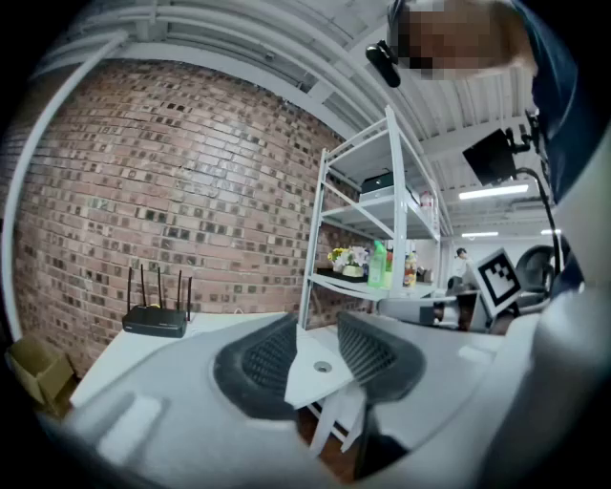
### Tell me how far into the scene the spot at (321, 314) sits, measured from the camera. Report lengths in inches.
roughly 40.5 inches

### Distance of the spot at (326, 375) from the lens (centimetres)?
roughly 36.0 centimetres

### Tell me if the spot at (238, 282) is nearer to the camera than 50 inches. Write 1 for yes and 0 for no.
1

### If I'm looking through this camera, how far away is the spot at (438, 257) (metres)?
roughly 0.958 metres

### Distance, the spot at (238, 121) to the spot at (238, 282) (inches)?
roughly 38.2 inches

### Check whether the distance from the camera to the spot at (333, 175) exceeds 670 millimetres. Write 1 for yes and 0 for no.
1

